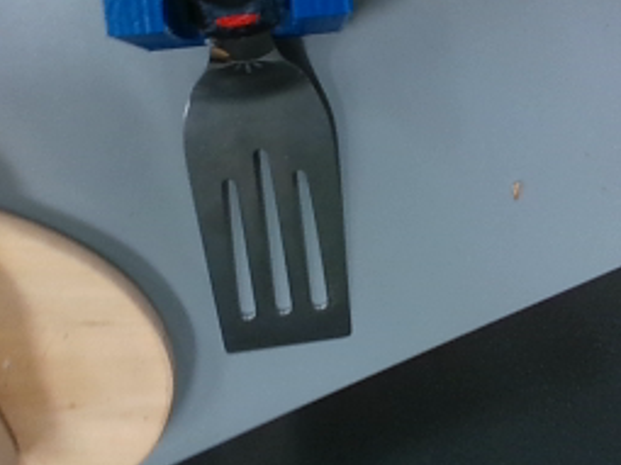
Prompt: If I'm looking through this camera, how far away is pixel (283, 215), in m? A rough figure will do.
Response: 0.22m

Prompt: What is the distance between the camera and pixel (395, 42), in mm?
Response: 203mm

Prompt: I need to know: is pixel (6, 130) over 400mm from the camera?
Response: no

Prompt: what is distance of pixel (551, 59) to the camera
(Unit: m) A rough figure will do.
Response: 0.21m

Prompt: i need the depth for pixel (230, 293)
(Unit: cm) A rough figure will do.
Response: 23cm

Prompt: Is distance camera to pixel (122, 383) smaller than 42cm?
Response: yes

